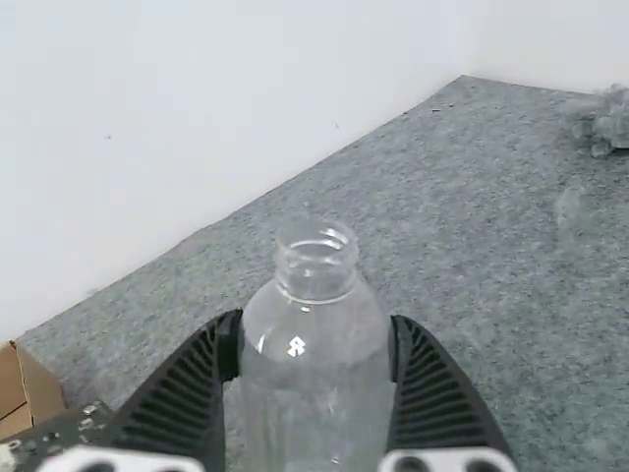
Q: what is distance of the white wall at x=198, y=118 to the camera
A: 18.1 inches
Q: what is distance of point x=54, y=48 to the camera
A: 15.0 inches
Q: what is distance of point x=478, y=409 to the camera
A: 3.4 inches
